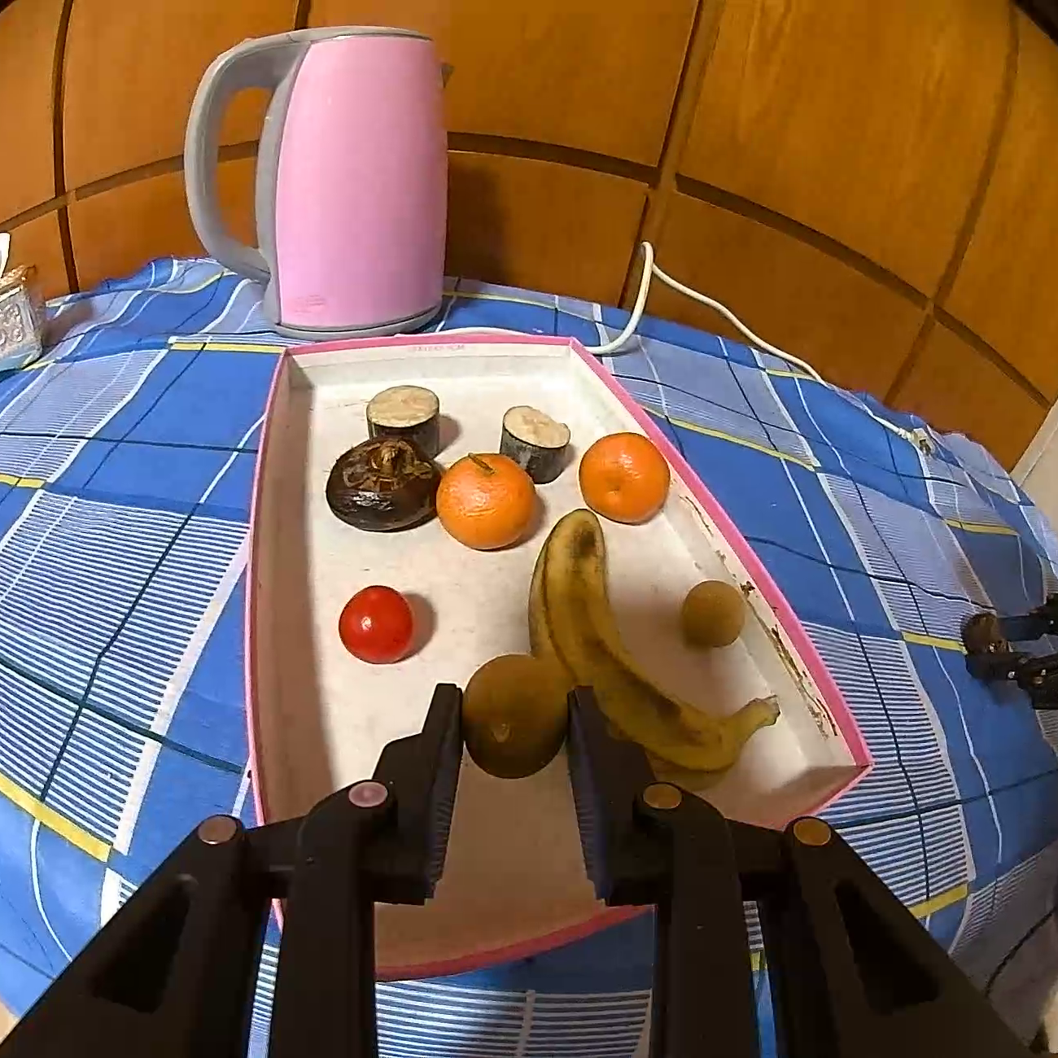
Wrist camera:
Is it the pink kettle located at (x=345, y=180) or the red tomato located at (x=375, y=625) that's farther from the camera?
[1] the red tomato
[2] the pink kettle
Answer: 2
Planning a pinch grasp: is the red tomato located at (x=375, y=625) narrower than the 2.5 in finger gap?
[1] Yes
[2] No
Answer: 1
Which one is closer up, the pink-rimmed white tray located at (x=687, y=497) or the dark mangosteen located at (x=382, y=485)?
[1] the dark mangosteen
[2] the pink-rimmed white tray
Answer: 1
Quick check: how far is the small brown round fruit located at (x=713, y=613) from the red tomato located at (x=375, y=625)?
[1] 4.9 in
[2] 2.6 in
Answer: 1
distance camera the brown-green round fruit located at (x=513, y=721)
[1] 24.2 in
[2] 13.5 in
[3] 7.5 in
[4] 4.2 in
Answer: 4
